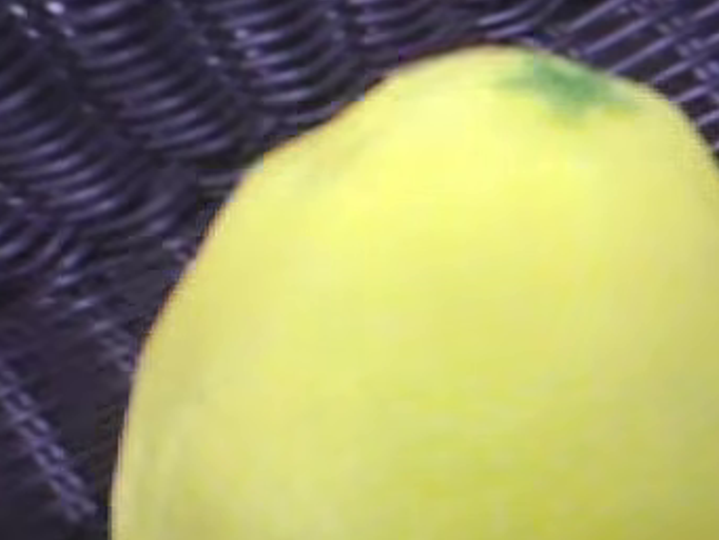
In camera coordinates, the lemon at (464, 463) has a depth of 2.8 inches.
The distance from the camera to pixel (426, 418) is 2.8 inches.
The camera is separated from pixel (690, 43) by 8.3 inches.
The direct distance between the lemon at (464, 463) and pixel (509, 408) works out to 0.2 inches.
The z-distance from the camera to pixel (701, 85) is 8.3 inches.
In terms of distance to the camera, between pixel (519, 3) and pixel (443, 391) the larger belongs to pixel (519, 3).
